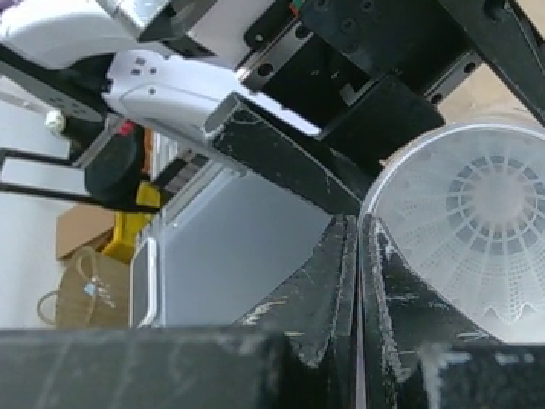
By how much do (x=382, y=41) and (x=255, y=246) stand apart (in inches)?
23.37

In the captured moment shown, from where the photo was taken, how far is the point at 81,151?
5.430 ft

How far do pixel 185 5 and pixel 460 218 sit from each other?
106 millimetres

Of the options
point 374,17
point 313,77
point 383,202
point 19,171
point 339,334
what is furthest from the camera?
point 19,171

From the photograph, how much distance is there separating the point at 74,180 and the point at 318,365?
238.9 cm

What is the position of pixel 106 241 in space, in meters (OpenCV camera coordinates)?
(-0.691, 0.152, 2.694)

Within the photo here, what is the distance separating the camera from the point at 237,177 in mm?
904

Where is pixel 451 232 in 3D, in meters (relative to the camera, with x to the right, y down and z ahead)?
(0.056, 0.009, 0.183)

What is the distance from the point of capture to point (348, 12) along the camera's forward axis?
20.6cm

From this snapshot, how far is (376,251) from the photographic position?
11.4cm

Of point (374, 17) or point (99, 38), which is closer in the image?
point (374, 17)

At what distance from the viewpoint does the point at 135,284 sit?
1010 mm

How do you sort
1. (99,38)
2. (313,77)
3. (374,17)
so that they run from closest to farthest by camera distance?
(374,17)
(313,77)
(99,38)

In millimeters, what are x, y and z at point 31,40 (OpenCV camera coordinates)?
(-176, -122, 463)

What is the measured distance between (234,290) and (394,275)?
0.706 m

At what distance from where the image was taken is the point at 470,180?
0.583 feet

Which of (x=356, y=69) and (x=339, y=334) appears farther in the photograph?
(x=356, y=69)

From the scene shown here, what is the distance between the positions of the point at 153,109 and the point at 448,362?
0.524 metres

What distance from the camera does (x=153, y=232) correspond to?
1043 mm

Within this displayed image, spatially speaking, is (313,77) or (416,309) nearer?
(416,309)

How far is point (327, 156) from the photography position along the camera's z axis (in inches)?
9.05

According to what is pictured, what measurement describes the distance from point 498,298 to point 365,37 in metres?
0.103

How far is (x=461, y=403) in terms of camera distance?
0.031 meters
